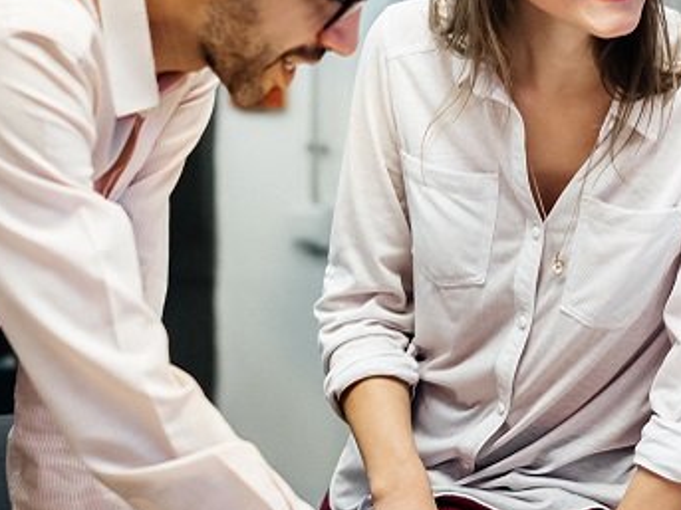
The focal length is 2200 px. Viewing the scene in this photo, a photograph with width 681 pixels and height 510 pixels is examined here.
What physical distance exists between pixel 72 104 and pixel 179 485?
12.5 inches

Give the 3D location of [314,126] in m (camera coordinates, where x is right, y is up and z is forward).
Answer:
(-0.06, 0.32, 5.48)

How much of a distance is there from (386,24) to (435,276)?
0.34 meters

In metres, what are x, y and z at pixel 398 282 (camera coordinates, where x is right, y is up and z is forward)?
(0.07, -0.03, 2.61)

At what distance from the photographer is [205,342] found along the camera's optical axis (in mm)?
5293

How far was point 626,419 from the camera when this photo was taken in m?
2.51

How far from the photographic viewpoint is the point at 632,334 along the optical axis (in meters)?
2.50

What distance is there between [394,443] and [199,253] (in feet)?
9.51

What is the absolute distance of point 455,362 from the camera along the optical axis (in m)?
2.58

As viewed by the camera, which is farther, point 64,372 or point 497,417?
point 497,417

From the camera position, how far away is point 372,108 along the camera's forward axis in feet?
8.61

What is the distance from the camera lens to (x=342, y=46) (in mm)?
1980

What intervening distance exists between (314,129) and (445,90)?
290cm

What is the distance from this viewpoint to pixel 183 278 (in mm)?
5284

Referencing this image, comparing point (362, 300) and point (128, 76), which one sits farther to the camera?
point (362, 300)

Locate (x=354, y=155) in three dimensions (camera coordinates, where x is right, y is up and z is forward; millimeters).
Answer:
(17, 119, 2636)

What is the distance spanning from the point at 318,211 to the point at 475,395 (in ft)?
9.62

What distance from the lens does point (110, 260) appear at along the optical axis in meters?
1.76

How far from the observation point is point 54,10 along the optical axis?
1.78m

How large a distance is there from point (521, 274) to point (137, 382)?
859mm

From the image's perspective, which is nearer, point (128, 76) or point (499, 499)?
point (128, 76)
